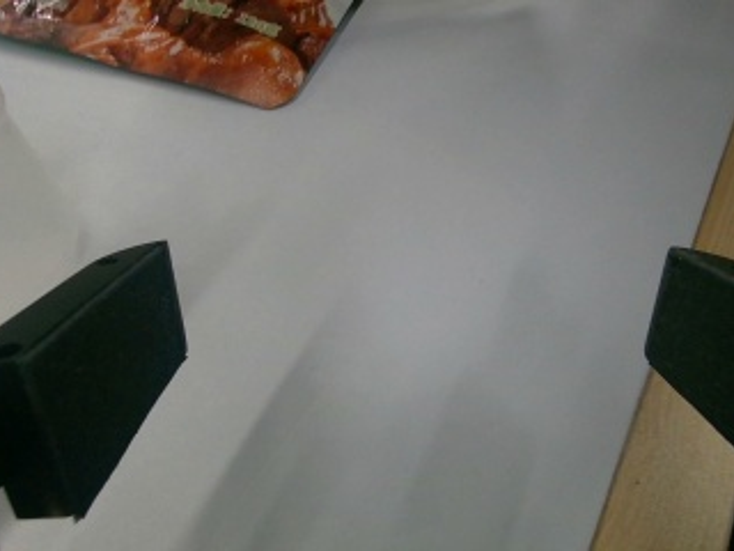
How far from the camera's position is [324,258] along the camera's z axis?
0.153 meters

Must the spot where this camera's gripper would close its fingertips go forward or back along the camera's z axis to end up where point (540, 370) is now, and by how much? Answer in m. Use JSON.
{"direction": "forward", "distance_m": 0.020}

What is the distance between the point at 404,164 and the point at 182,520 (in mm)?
123

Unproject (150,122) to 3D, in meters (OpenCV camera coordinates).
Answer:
(-0.080, -0.057, 0.186)

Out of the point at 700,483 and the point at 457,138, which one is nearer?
the point at 700,483

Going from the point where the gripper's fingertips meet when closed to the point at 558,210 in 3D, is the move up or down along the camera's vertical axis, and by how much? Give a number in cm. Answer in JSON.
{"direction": "up", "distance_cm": 2.3}

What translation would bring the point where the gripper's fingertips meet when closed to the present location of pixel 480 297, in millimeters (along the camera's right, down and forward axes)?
(20, 4, 32)

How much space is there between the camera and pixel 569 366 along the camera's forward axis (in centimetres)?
13.2

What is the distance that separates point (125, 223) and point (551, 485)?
0.147 metres

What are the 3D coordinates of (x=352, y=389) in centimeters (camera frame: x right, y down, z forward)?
(-0.4, 3.0, 13.1)

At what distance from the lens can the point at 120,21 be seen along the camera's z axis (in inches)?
8.05

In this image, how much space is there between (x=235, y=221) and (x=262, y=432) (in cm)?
6.9

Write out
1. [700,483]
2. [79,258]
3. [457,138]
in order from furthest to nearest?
[457,138]
[79,258]
[700,483]

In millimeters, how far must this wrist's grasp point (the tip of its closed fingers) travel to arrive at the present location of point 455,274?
39

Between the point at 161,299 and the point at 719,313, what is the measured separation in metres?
0.092

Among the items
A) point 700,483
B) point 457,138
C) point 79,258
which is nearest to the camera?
point 700,483

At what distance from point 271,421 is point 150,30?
16.6 centimetres

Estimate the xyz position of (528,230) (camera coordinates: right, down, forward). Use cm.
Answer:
(5.1, -1.4, 15.5)

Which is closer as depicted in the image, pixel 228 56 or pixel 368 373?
pixel 368 373

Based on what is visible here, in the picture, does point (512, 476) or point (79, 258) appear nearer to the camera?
point (512, 476)

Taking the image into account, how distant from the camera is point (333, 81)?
194 millimetres

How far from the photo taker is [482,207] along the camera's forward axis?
0.160 meters

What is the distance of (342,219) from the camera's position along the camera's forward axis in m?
0.160

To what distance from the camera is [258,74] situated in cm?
18.8

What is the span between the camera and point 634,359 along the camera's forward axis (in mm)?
132

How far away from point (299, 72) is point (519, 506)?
164mm

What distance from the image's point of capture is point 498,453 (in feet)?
0.397
